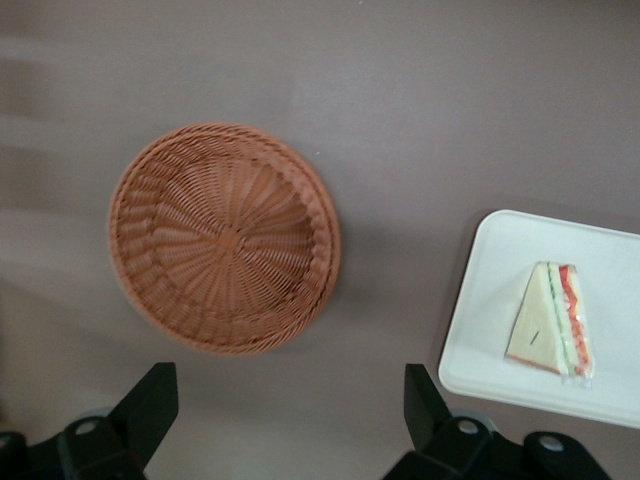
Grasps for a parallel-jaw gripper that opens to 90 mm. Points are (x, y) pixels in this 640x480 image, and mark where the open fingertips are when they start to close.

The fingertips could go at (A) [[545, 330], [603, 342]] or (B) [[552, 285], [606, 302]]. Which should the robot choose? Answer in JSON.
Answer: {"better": "A", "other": "slips"}

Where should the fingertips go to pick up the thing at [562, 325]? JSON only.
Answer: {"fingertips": [[554, 336], [593, 341]]}

